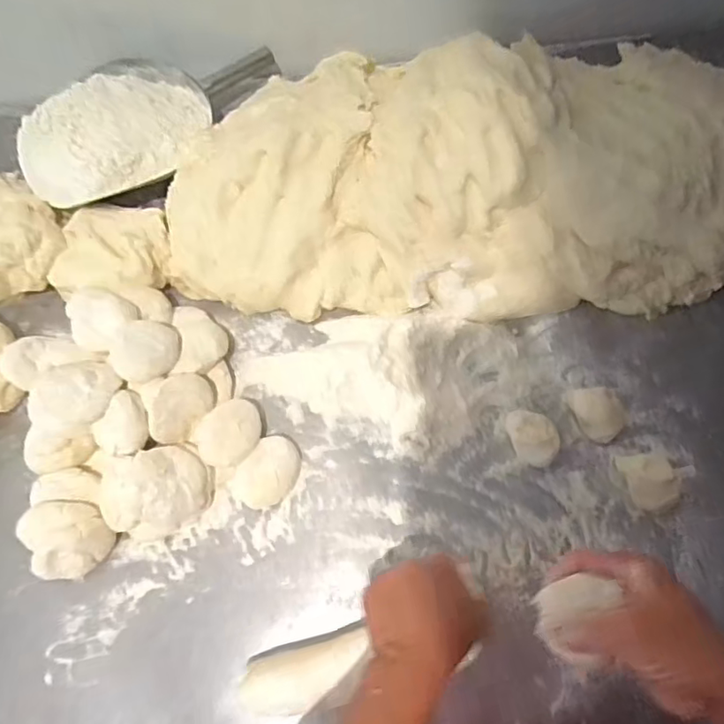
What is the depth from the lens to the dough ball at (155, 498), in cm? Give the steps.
Opposite edges: (99, 492), (212, 492)
True span across the line of sight ~ 10.0 cm
Span in pixels = 212 - 99 = 113 px
Focal length ~ 560 px
Depth = focal length * true span / span in pixels = 560 * 10.0 / 113 = 49.6 cm
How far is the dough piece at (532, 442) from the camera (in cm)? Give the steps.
Opposite edges: (533, 411), (533, 466)
True span across the line of sight ~ 5.2 cm
Span in pixels = 466 - 411 = 55 px
Depth = focal length * true span / span in pixels = 560 * 5.2 / 55 = 52.9 cm
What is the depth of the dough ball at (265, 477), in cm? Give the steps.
Opposite edges: (294, 442), (242, 503)
True span across the line of sight ~ 7.4 cm
Span in pixels = sqrt((294 - 242)**2 + (503 - 442)**2) = 80 px
Depth = focal length * true span / span in pixels = 560 * 7.4 / 80 = 51.8 cm
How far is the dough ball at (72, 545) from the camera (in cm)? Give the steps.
Opposite edges: (16, 536), (117, 537)
True span across the line of sight ~ 8.7 cm
Span in pixels = sqrt((117 - 16)**2 + (537 - 536)**2) = 101 px
Depth = focal length * true span / span in pixels = 560 * 8.7 / 101 = 48.2 cm
